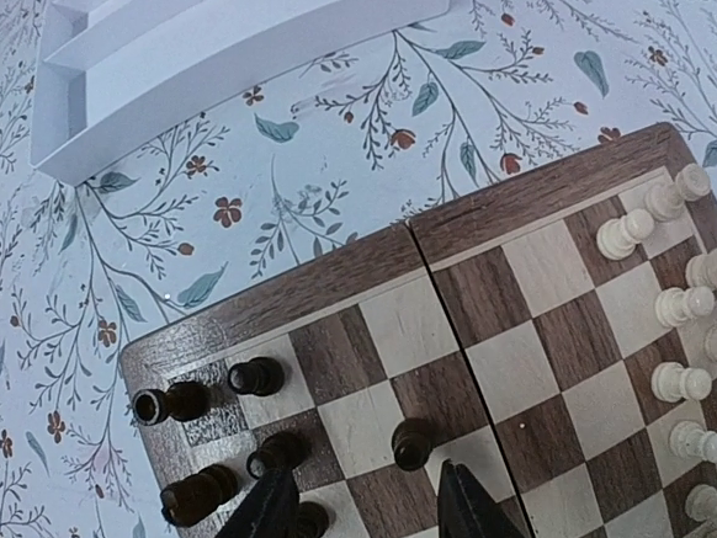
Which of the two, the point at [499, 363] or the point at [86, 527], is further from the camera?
The point at [86, 527]
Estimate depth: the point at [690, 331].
136 millimetres
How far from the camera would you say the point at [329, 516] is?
143 millimetres
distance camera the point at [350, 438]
148 millimetres
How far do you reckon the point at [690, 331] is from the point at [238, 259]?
207 millimetres
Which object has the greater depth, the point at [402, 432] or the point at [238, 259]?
The point at [238, 259]
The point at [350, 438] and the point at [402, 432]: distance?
22 millimetres
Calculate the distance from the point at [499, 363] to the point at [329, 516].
88 millimetres
